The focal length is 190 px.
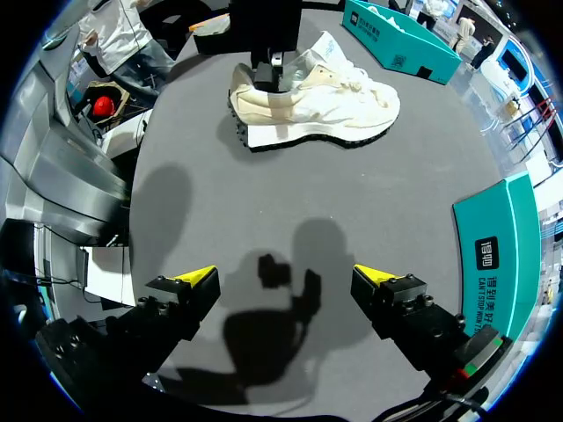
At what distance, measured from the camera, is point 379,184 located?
0.27 meters

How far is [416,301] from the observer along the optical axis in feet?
0.20

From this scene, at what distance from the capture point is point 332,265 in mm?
239

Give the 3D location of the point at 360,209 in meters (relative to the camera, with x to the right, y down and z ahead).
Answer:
(0.113, 0.009, 0.259)

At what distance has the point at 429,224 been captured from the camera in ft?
0.81

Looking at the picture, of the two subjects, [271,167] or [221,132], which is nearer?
[271,167]

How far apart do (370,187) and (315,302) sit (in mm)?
190

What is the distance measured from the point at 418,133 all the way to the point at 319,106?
0.801 ft

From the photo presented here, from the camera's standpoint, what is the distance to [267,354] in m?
0.20

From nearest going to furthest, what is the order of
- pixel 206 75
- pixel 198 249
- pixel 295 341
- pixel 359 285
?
pixel 359 285 → pixel 295 341 → pixel 198 249 → pixel 206 75

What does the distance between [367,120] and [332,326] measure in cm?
31.4

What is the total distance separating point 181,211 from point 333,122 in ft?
0.89

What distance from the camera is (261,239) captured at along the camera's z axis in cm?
25.1

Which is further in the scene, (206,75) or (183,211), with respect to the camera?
(206,75)

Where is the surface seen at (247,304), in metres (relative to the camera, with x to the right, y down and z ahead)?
(-0.049, 0.139, 0.226)

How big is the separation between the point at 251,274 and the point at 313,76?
0.29 m

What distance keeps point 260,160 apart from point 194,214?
5.22 inches

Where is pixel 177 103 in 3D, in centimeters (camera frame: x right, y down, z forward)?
(-24.6, -23.1, 33.5)

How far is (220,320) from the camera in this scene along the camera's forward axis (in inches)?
8.60

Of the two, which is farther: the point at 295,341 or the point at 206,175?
the point at 206,175

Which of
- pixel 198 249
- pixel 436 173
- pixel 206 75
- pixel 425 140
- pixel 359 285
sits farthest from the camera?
pixel 206 75

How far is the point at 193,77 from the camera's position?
361 mm

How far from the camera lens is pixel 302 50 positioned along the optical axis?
1.242 ft
